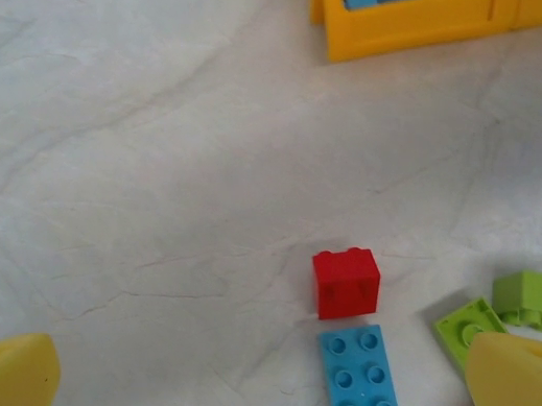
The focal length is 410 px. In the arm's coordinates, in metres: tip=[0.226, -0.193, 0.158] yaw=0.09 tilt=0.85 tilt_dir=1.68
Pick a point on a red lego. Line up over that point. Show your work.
Red lego: pixel (346, 275)
Spot straight below the gripper: (265, 366)
Error right in the picture ≈ 0.041 m
Error up in the picture ≈ 0.041 m
Picture right, in the arm's axes = (cos(yaw), sin(yaw)) = (cos(0.09), sin(0.09)) = (0.996, 0.090)
Picture up, in the arm's axes = (-sin(yaw), cos(yaw)) = (-0.090, 0.996)
Move = error right · picture right + error up · picture up = 0.041 · (0.996, 0.090) + 0.041 · (-0.090, 0.996) = (0.037, 0.045) m
Goal = tip + move = (0.226, -0.193) + (0.037, 0.045) = (0.263, -0.148) m
Length of the move = √(0.037² + 0.045²) = 0.058 m
Already lined up (within 0.02 m)? 0.058 ≥ 0.02, so no
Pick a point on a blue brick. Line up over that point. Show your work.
Blue brick: pixel (358, 376)
Spot straight below the gripper: (265, 366)
Error right in the picture ≈ 0.046 m
Error up in the picture ≈ -0.006 m
Picture right, in the arm's axes = (cos(yaw), sin(yaw)) = (cos(0.09), sin(0.09)) = (0.996, 0.090)
Picture up, in the arm's axes = (-sin(yaw), cos(yaw)) = (-0.090, 0.996)
Move = error right · picture right + error up · picture up = 0.046 · (0.996, 0.090) + (-0.006) · (-0.090, 0.996) = (0.046, -0.002) m
Goal = tip + move = (0.226, -0.193) + (0.046, -0.002) = (0.272, -0.195) m
Length of the move = √(0.046² + (-0.002)²) = 0.046 m
Already lined up (within 0.02 m)? 0.046 ≥ 0.02, so no
